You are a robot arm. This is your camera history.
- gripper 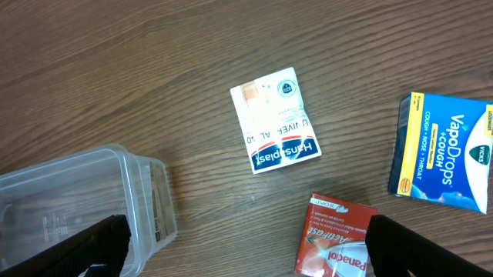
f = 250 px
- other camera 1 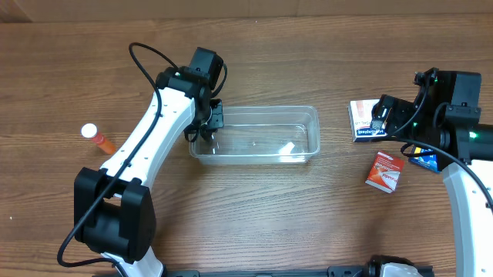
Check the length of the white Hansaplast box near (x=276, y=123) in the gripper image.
4.2 inches

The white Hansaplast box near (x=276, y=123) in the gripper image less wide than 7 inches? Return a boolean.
true

